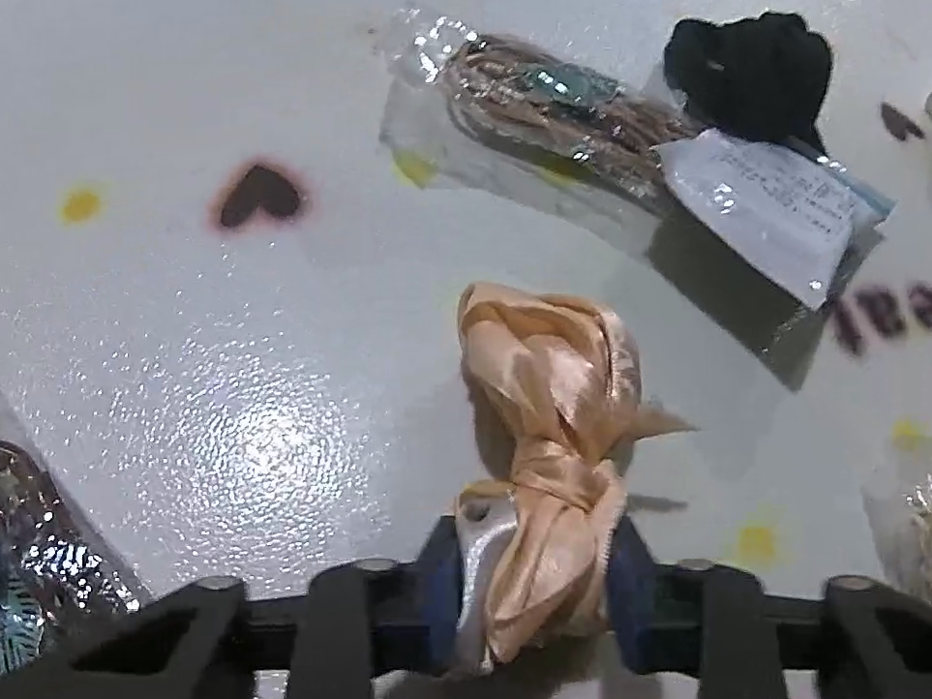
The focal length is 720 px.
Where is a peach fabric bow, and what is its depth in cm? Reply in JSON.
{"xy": [551, 361], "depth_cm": 16.0}
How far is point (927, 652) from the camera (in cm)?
7.9
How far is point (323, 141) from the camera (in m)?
0.227
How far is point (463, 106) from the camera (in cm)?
23.4
